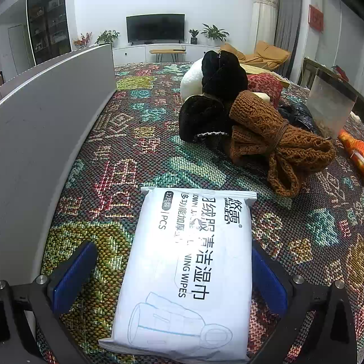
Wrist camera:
### ok so the spot at pixel x=119, y=51 and the spot at pixel x=132, y=286, which one is further away from the camera in this shot
The spot at pixel x=119, y=51

### How far does the low white cabinet near x=136, y=53 lie from the point of view of this shot?
~208.1 cm

### please estimate depth for the spot at pixel x=234, y=227
~10.0 cm

### Of the two, the spot at pixel x=169, y=61 and the spot at pixel x=190, y=118, which one is farther back?
The spot at pixel x=169, y=61

### In three-dimensional space, how far apart are the low white cabinet near x=136, y=53 and the spot at pixel x=132, y=286?
~295.7 cm

### Which of these is closer to the viewer: the spot at pixel x=99, y=217 or the spot at pixel x=199, y=158?
The spot at pixel x=99, y=217

